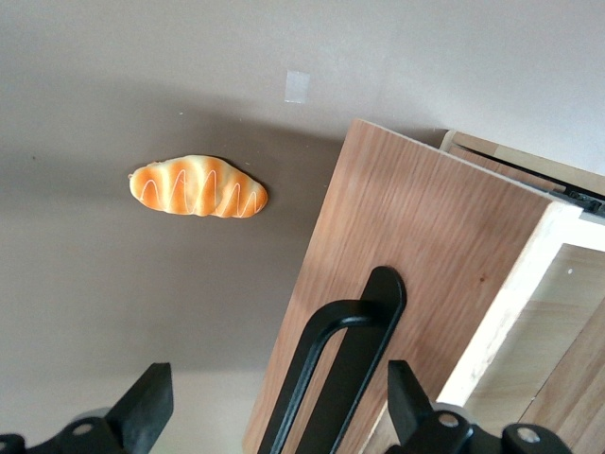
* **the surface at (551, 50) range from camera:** 45.5 centimeters.
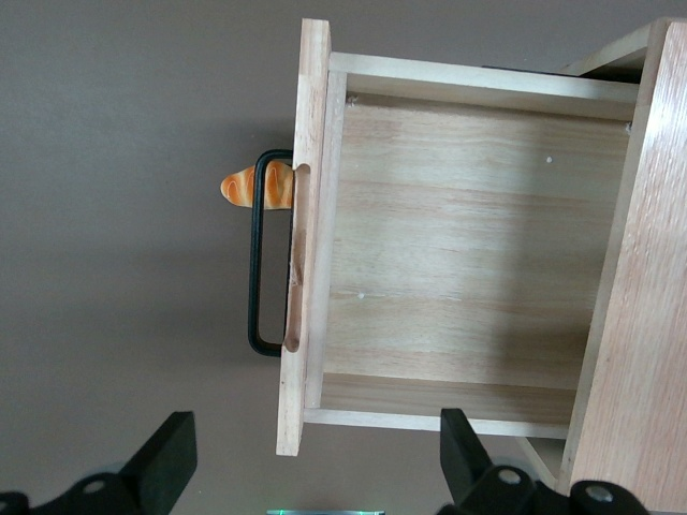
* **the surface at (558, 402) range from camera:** 39.0 centimeters.
